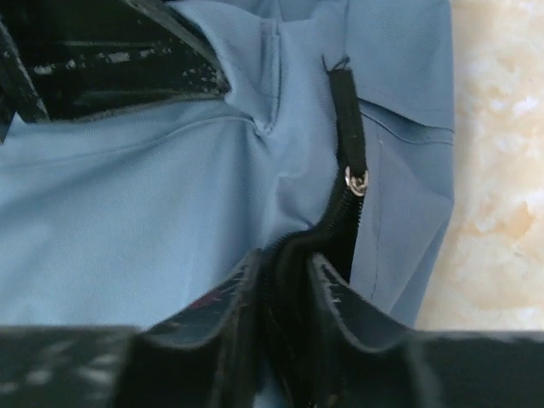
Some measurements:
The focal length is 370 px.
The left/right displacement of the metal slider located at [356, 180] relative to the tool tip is one inch to the right.
